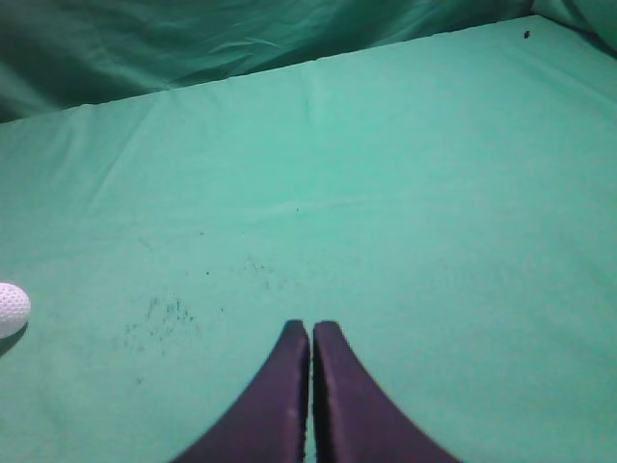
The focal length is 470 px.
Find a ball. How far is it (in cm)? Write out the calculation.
Location: (13, 299)
Endpoints: (15, 285), (15, 333)
Apparent size = 333 - 285 = 48 px
Physical size ≈ 3.4 cm
Distance = focal length × physical size / apparent size = 470 × 3.4 / 48 = 33.3 cm
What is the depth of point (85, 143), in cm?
62.2
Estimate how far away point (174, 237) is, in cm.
41.0
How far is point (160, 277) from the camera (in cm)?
37.2
